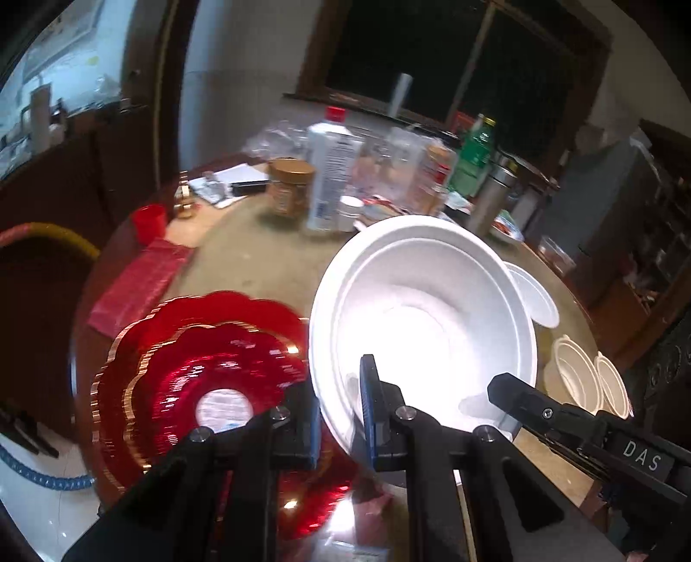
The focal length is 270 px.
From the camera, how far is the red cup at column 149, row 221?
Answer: 30.7 centimeters
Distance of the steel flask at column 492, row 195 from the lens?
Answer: 50.4 centimeters
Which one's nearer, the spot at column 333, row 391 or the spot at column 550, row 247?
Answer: the spot at column 333, row 391
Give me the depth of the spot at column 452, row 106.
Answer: 121.9 centimeters
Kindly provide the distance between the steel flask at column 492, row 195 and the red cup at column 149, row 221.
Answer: 66.6 centimeters
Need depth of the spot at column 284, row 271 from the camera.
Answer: 35.6 centimeters
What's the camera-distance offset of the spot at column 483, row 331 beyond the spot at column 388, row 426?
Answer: 7.1 centimeters
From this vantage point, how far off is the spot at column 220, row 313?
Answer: 20.7 centimeters
